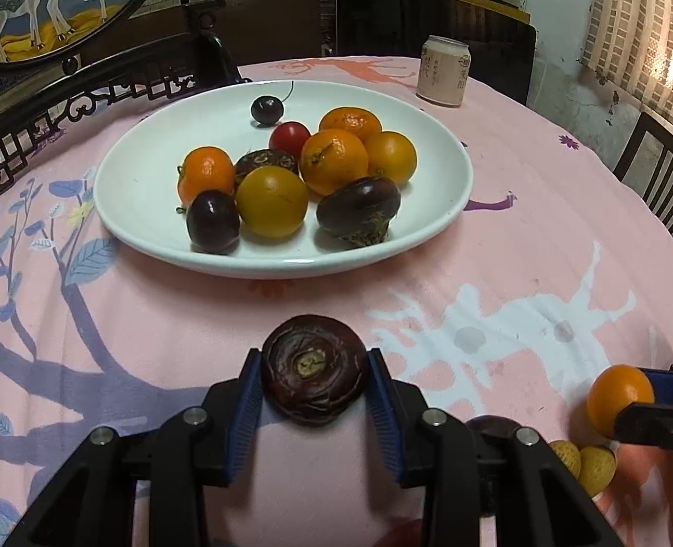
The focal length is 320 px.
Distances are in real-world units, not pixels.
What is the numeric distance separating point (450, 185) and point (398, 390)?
0.137 meters

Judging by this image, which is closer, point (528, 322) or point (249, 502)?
point (249, 502)

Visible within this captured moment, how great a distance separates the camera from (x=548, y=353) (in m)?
0.139

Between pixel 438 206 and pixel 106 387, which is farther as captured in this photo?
pixel 438 206

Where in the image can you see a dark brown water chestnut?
(313, 383)

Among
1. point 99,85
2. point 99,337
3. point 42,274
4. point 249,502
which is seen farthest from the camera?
point 99,85

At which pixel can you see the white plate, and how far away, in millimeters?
(147, 190), 184 millimeters

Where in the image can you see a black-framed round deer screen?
(27, 2)

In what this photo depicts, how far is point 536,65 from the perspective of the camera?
3.534 ft

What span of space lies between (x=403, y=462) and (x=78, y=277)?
18.3cm

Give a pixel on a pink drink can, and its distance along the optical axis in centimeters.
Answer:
(444, 71), 32.2 centimeters

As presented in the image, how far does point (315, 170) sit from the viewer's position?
0.167 m

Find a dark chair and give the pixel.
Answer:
(667, 184)

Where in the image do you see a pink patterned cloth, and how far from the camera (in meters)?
[521, 257], 0.182 meters

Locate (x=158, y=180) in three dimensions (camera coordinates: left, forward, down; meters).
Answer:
(0.125, 0.195, -0.067)

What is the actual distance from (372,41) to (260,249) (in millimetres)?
2539

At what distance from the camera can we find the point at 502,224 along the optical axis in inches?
7.98

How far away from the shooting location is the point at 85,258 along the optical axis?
0.145m

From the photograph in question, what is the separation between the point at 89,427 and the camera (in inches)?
3.65

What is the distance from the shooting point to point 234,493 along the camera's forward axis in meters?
0.091

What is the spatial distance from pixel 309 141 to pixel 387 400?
0.466ft

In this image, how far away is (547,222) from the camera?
8.30 inches

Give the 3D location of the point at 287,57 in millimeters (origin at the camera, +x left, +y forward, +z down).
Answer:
(152, 889, -725)
